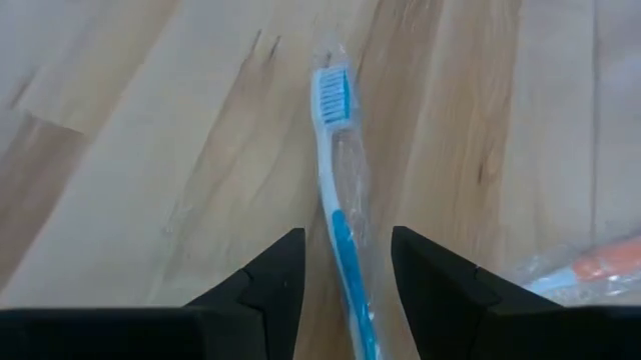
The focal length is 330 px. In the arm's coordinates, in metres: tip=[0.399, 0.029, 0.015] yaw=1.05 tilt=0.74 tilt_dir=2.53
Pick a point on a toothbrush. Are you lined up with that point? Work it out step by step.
Toothbrush: at (335, 106)
Where the gripper would land if lowered straight down: (346, 248)
Gap right in the picture ≈ -0.004 m
Gap up in the picture ≈ 0.063 m
Picture right, in the arm's axes = (cos(yaw), sin(yaw)) = (cos(1.05), sin(1.05)) = (0.498, 0.867)
Picture up, in the arm's axes = (-sin(yaw), cos(yaw)) = (-0.867, 0.498)
Move = gap right × picture right + gap up × picture up = -0.004 × (0.498, 0.867) + 0.063 × (-0.867, 0.498) = (-0.057, 0.028) m
Goal = tip + move = (0.399, 0.029) + (-0.057, 0.028) = (0.342, 0.057) m
Distance to move = √((-0.057)² + 0.028²) = 0.064 m
Lined up (within 0.02 m)? 0.064 ≥ 0.02, so no
